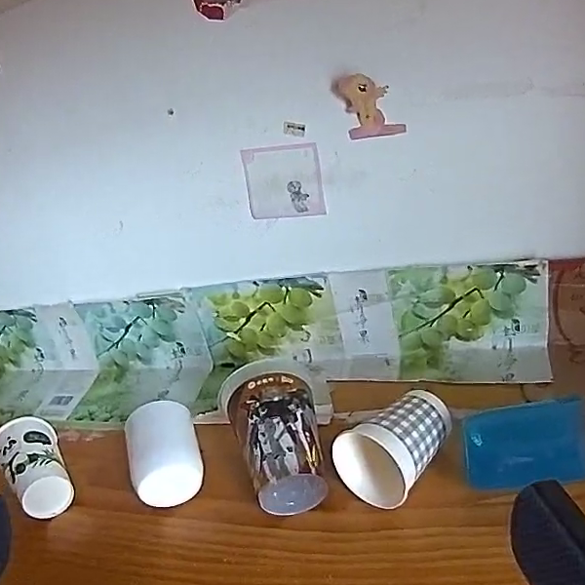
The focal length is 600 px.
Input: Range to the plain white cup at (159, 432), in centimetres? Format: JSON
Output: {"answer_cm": 52.3}
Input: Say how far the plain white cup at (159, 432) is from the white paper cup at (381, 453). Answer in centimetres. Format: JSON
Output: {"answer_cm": 19.6}
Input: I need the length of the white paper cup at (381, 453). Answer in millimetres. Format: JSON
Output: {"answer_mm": 102}
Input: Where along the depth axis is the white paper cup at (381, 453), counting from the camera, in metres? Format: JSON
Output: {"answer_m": 0.461}
